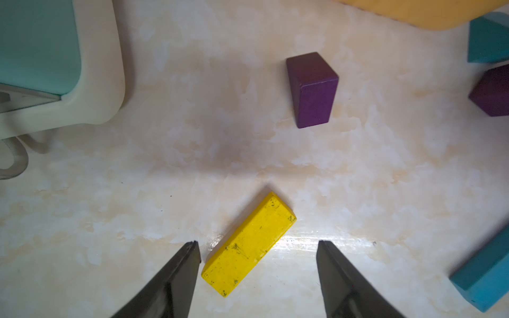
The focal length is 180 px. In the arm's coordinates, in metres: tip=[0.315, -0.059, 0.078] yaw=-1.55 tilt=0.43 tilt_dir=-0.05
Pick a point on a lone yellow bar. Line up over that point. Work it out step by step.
Lone yellow bar: at (249, 244)
Spot straight below the gripper: (254, 214)
Gap right in the image ≈ -0.004 m
Gap up in the image ≈ -0.025 m
Image right, in the arm's axes = (cos(yaw), sin(yaw)) = (cos(-1.55), sin(-1.55)) = (0.021, -1.000)
Image up, in the arm's axes = (-sin(yaw), cos(yaw)) = (1.000, 0.021)
Move = gap right × image right + gap up × image up = -0.004 × (0.021, -1.000) + (-0.025) × (1.000, 0.021) = (-0.025, 0.003) m
Goal = tip + move = (0.315, -0.059) + (-0.025, 0.003) = (0.290, -0.056) m
Length of the move = √((-0.025)² + 0.003²) = 0.025 m
Lined up before the move (within 0.02 m)? 0.025 ≥ 0.02, so no
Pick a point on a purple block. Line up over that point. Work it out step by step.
Purple block: at (312, 88)
Spot straight below the gripper: (254, 214)
Gap right in the image ≈ 0.042 m
Gap up in the image ≈ 0.092 m
Image right, in the arm's axes = (cos(yaw), sin(yaw)) = (cos(-1.55), sin(-1.55)) = (0.021, -1.000)
Image up, in the arm's axes = (-sin(yaw), cos(yaw)) = (1.000, 0.021)
Move = gap right × image right + gap up × image up = 0.042 × (0.021, -1.000) + 0.092 × (1.000, 0.021) = (0.093, -0.040) m
Goal = tip + move = (0.315, -0.059) + (0.093, -0.040) = (0.408, -0.099) m
Length of the move = √(0.093² + (-0.040)²) = 0.101 m
Lined up before the move (within 0.02 m)? 0.101 ≥ 0.02, so no
